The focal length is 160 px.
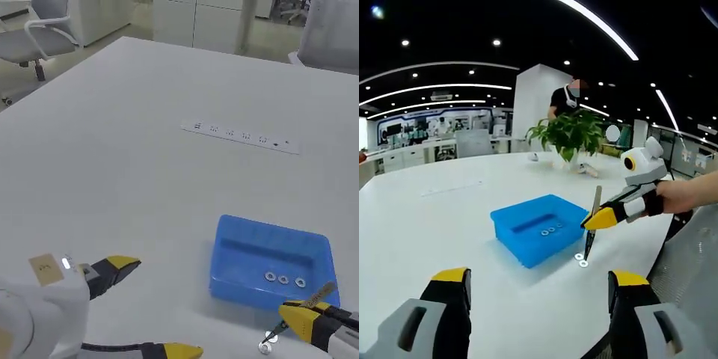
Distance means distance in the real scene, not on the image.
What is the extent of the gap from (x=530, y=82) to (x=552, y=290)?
136.03 inches

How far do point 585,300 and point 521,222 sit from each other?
8.04 inches

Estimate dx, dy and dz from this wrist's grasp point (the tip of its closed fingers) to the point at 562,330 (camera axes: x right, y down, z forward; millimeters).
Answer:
(22, 107, 12)

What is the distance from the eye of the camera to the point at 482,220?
1.120ft

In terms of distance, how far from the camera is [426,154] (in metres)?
2.182

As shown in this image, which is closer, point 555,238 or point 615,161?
point 555,238

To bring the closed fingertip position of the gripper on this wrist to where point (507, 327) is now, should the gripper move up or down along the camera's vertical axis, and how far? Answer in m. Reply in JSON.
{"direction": "down", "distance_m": 0.102}

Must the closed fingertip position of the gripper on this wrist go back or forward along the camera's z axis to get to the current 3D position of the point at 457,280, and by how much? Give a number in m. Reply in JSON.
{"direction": "back", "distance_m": 0.034}

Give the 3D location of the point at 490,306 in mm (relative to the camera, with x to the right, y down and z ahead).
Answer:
(-64, 161, 148)

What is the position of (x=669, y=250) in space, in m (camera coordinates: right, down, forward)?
(0.292, 0.149, 0.232)

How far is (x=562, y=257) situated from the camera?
0.819 feet

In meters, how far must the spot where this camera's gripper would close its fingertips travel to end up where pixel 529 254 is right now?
0.109

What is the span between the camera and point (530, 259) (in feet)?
0.703

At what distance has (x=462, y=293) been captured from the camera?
0.065 meters

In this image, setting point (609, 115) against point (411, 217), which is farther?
point (609, 115)

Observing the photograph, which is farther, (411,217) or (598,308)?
(411,217)

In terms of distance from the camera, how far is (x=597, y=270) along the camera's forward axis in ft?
0.721

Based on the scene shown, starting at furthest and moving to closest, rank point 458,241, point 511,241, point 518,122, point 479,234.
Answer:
point 518,122
point 479,234
point 458,241
point 511,241

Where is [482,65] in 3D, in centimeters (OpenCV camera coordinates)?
(-138.0, -282.8, 297.3)

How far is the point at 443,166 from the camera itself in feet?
2.635

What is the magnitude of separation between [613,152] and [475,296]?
77.06 inches

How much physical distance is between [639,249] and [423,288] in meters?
0.408

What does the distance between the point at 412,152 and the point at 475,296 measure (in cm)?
253.4

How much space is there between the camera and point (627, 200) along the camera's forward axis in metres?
0.207

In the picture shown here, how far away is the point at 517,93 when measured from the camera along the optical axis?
3287 millimetres

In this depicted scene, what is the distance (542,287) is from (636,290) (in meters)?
0.162

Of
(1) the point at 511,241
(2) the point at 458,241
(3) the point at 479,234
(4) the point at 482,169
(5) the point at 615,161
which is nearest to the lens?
(1) the point at 511,241
